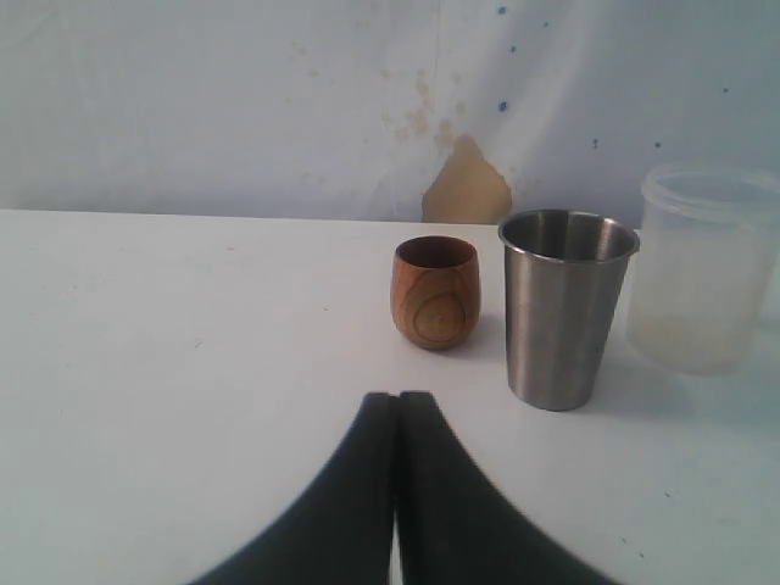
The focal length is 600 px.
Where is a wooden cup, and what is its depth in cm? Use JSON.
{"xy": [435, 293], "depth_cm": 46.0}
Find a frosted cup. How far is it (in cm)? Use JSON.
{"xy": [706, 274], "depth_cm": 42.9}
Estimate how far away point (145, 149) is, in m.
0.792
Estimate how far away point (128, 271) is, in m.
0.643
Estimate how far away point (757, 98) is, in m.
0.678
